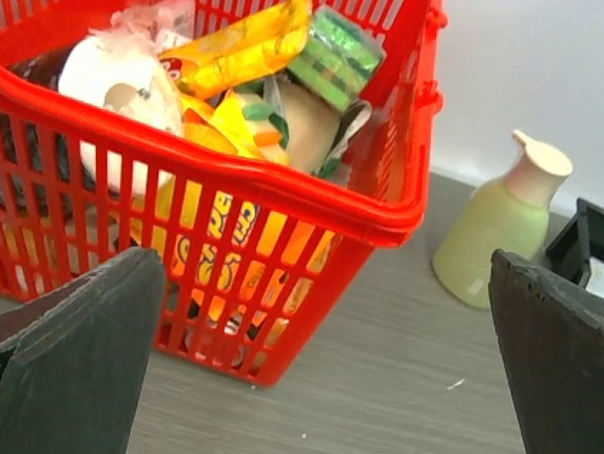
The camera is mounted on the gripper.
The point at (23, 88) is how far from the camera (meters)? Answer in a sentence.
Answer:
Relative to the camera, the point at (23, 88) sits at a depth of 0.268 meters.
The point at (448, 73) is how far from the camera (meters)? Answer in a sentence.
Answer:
Relative to the camera, the point at (448, 73) sits at a depth of 0.704 meters.
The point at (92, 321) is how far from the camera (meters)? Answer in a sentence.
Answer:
Relative to the camera, the point at (92, 321) sits at a depth of 0.109 meters.
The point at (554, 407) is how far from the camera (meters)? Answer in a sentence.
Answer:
Relative to the camera, the point at (554, 407) sits at a depth of 0.106 meters.
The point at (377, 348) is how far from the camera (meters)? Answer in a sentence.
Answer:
Relative to the camera, the point at (377, 348) sits at a depth of 0.518 meters.
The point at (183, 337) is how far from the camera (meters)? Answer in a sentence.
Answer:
Relative to the camera, the point at (183, 337) sits at a depth of 0.434 meters.
